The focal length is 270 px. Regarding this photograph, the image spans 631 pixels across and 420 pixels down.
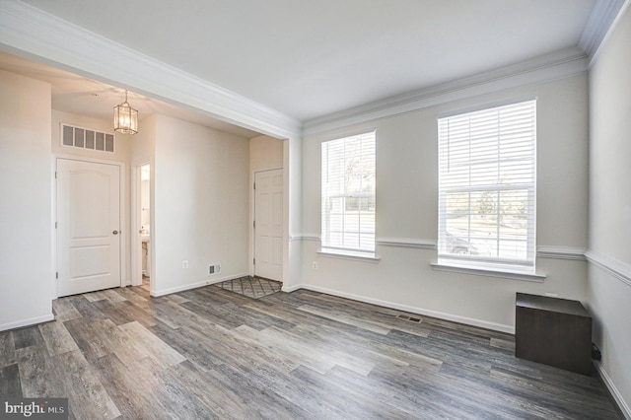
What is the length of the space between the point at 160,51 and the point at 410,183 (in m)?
3.03

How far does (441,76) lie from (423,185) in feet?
4.02

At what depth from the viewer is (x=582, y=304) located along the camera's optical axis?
251 cm

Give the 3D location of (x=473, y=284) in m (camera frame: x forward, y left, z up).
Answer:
(3.04, -1.76, -0.83)

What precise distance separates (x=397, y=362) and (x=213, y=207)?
13.0 feet

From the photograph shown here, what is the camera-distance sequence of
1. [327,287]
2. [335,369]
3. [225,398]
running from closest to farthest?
[225,398], [335,369], [327,287]

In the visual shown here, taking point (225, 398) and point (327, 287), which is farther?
point (327, 287)

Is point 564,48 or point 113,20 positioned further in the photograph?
point 564,48

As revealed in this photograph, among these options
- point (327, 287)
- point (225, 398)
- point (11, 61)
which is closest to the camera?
point (225, 398)

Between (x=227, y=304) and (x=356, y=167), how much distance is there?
272 centimetres

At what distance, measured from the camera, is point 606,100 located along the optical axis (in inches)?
81.7

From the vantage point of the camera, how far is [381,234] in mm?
3732

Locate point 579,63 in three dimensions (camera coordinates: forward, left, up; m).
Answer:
(2.51, -2.42, 1.34)

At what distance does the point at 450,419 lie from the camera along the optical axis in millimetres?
1723

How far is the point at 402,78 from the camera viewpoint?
10.0ft

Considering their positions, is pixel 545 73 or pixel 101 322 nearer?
pixel 545 73

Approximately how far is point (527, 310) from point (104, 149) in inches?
242

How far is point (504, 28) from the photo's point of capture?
2215mm

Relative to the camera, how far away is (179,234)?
454 centimetres

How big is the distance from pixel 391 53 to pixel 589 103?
1825 mm

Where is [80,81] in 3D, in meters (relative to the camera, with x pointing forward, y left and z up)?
(3.20, 2.75, 1.50)

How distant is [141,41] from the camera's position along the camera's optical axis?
2385mm

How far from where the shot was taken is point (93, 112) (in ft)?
13.9
